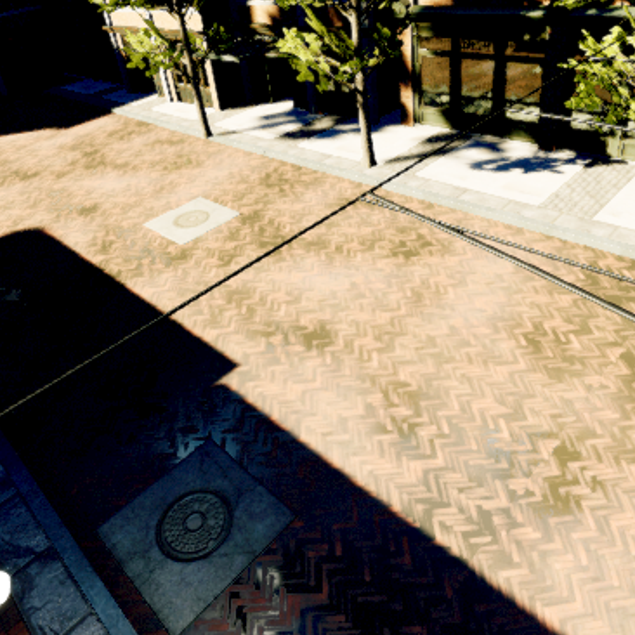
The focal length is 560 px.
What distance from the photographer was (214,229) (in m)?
15.0

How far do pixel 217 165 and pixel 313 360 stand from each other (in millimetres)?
10617

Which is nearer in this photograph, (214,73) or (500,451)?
(500,451)

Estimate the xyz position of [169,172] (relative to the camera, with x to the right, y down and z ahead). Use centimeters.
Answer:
(-517, -509, 1860)

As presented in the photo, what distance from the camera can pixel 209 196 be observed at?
16.7 m

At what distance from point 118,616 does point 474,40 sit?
651 inches

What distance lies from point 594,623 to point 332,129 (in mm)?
16737

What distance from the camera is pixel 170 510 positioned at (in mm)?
8415

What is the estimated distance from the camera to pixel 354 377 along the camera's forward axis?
10.1 m

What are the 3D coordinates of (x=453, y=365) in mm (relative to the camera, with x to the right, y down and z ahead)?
(2378, 768, 10074)

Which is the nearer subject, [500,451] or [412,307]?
[500,451]

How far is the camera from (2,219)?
17.1 meters

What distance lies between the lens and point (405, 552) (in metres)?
7.64

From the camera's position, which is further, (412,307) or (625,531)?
(412,307)

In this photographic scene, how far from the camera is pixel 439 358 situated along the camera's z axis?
10.2 meters

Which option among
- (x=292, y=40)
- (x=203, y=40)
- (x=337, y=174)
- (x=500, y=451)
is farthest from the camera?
(x=203, y=40)

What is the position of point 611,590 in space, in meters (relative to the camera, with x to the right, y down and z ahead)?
(3.38, 3.08, 7.06)

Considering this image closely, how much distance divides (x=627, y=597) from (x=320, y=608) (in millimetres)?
3520

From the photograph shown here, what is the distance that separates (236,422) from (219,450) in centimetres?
59

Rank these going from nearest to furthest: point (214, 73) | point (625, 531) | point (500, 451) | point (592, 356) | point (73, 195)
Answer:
1. point (625, 531)
2. point (500, 451)
3. point (592, 356)
4. point (73, 195)
5. point (214, 73)

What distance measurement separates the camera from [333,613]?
7.17m

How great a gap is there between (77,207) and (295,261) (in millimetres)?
8444

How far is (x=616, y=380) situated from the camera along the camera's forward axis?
9429 mm
